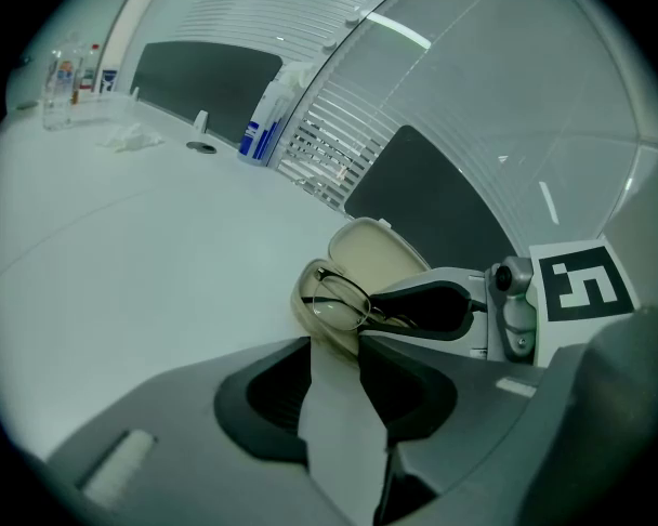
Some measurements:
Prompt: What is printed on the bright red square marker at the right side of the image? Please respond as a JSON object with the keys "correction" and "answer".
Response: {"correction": "The square marker is black and white, not bright red.", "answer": "It bears a blocky white pattern on a black square with a white border."}

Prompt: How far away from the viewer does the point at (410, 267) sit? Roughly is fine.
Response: Around 17 centimetres

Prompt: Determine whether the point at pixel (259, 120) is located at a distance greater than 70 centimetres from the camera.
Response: No

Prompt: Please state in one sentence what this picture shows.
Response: The picture shows a wide-angle view from a gripper reaching toward a pair of eyeglasses in an open, light-coloured case on a white table.

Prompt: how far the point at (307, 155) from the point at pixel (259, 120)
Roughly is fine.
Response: Around 14 centimetres

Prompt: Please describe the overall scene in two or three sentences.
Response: A gripper with dark-lined jaws extends over a white tabletop, with an open case containing eyeglasses just beyond it. Toward the back are a blue and white package, a crumpled white item and several bottles, including a clear one. Dark rectangular panels and pale slatted surfaces are visible behind the table.

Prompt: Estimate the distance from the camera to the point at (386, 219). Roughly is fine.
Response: Around 38 centimetres

